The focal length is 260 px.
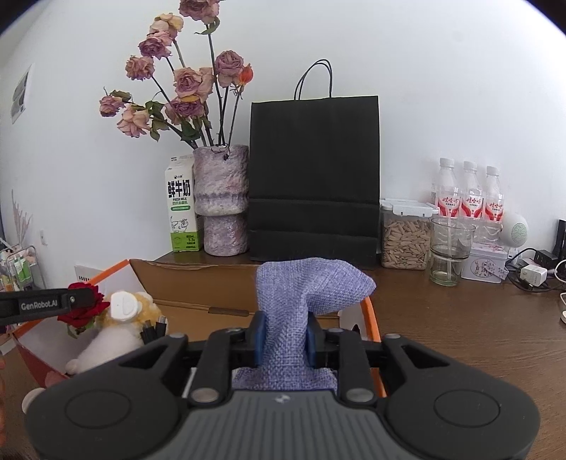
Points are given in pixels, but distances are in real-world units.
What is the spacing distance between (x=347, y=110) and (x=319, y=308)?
40.3cm

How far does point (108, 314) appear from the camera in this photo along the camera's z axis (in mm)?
203

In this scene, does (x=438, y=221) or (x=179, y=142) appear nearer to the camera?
(x=438, y=221)

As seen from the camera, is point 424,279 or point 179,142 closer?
point 424,279

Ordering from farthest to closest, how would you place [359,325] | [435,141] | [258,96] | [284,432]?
1. [258,96]
2. [435,141]
3. [359,325]
4. [284,432]

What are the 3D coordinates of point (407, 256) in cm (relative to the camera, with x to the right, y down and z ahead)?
(23.9, 0.2, 46.9)

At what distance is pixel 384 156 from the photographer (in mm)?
514

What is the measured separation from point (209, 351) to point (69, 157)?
47.56 inches

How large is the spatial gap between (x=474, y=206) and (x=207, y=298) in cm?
54.4

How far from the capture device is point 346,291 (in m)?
0.152

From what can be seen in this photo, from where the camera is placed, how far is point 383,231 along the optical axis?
0.473 metres

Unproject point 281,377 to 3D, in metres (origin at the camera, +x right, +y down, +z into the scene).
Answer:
(-0.001, 0.051, 0.102)

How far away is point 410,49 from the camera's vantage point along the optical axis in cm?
40.5

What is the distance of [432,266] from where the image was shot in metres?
0.427

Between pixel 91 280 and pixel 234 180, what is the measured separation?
341mm

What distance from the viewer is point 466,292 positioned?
0.374 metres

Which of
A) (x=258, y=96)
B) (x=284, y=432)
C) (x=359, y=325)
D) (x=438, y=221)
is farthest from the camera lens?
(x=258, y=96)

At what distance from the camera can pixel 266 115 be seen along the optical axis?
0.463 metres

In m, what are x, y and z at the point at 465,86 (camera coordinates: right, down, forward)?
(0.413, -0.385, 0.397)

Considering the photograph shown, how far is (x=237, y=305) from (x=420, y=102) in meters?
0.550

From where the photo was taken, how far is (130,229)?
776 millimetres

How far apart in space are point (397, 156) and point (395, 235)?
18.7 cm

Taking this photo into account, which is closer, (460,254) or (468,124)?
(460,254)
